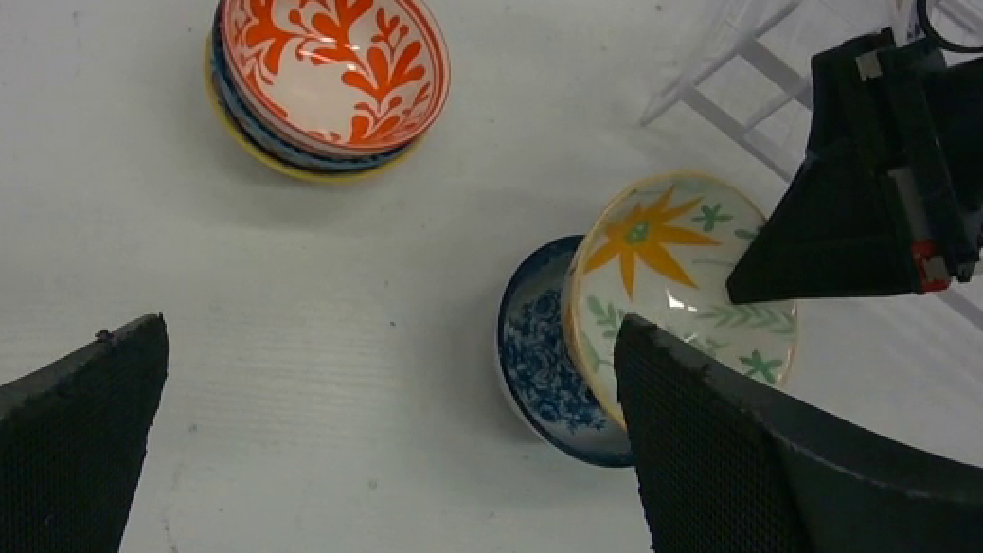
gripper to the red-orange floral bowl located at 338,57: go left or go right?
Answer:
Left for the red-orange floral bowl located at 338,57.
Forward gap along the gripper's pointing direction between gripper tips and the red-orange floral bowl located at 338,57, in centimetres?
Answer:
Around 26.4 cm to go.
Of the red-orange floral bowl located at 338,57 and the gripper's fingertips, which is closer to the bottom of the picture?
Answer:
The gripper's fingertips are nearer the bottom of the picture than the red-orange floral bowl located at 338,57.
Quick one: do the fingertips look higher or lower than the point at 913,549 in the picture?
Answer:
In the picture, the fingertips appear higher than the point at 913,549.
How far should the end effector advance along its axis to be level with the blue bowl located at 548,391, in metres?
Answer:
About 0.116 m, forward only.
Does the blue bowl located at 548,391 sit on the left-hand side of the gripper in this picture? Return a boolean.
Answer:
False
